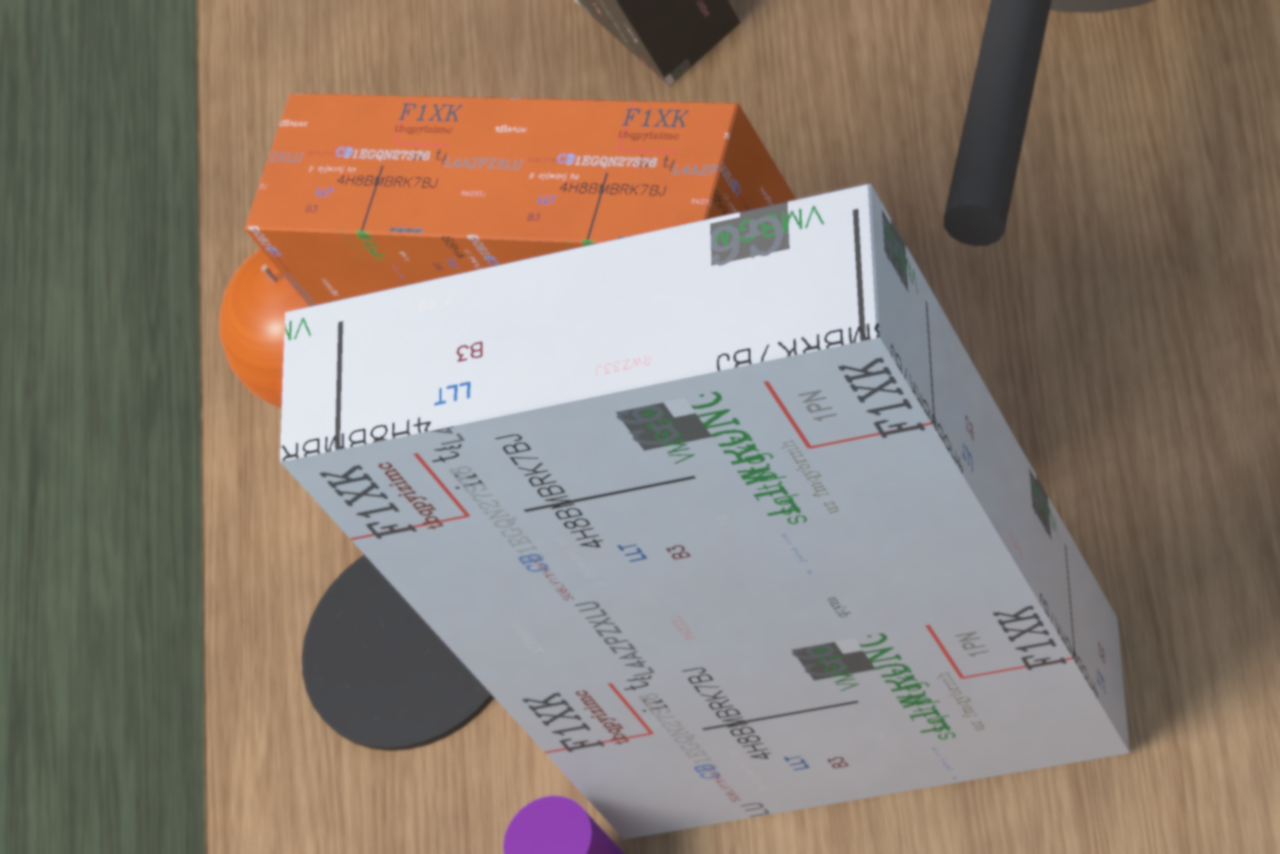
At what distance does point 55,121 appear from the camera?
2.40m

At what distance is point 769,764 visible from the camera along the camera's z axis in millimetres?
1341

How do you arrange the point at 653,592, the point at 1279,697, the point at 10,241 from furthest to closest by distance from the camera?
1. the point at 10,241
2. the point at 1279,697
3. the point at 653,592

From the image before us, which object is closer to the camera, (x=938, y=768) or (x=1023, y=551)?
(x=1023, y=551)

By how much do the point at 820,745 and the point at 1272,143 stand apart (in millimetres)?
302

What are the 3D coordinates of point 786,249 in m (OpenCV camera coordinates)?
(0.043, -0.052, 1.123)

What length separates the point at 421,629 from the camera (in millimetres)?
1465

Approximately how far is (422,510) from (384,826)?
28.4 centimetres

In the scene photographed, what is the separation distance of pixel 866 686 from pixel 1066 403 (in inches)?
7.08

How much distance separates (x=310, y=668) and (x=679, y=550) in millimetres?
309

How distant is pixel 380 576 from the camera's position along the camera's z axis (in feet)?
4.87

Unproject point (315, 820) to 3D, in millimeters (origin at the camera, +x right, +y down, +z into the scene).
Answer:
(-123, 150, 1445)

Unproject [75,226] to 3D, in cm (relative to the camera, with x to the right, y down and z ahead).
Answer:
(-35.4, -12.6, 238.7)

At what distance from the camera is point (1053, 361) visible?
142.8cm

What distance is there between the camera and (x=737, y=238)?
1131mm

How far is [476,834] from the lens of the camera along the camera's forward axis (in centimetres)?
141.7

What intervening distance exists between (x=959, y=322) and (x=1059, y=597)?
0.20 metres

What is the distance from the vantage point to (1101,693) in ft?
4.30

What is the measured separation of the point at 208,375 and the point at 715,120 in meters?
0.38

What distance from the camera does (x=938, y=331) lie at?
3.852 ft

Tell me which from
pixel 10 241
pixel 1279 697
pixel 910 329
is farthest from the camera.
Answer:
pixel 10 241

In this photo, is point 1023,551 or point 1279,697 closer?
point 1023,551
